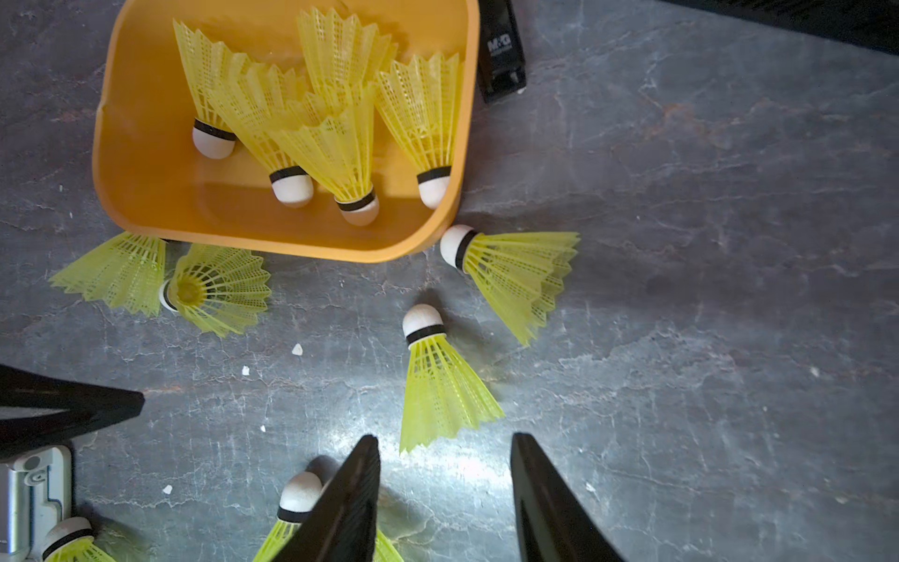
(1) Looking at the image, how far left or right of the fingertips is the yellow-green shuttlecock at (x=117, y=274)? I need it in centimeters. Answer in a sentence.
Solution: Seen from the wrist camera, the yellow-green shuttlecock at (x=117, y=274) is offset from the fingertips by 24.0 cm to the left.
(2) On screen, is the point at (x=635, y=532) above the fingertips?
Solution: No.
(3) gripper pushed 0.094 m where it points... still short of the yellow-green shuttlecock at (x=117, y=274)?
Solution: yes
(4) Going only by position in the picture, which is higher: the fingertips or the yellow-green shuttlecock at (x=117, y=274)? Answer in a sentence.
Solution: The yellow-green shuttlecock at (x=117, y=274) is higher in the picture.
